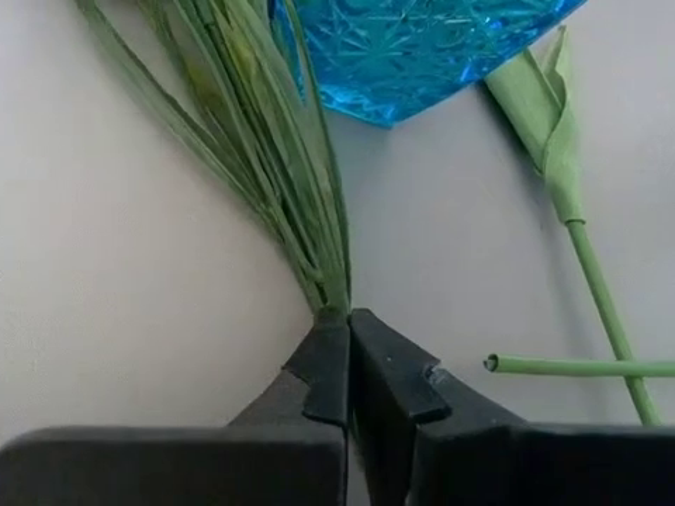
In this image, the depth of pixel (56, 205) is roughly 10.0 cm.
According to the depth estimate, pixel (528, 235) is 15.3 cm from the camera.
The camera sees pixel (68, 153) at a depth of 10.5 cm.
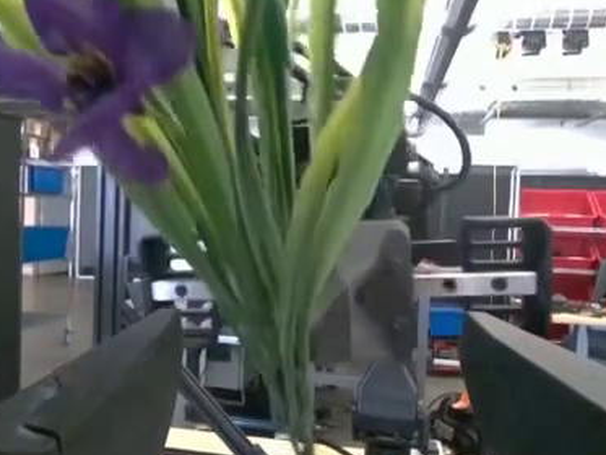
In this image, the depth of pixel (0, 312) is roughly 267.6 cm.
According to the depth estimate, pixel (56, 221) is 394.6 cm from the camera.
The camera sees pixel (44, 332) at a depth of 369.6 cm.
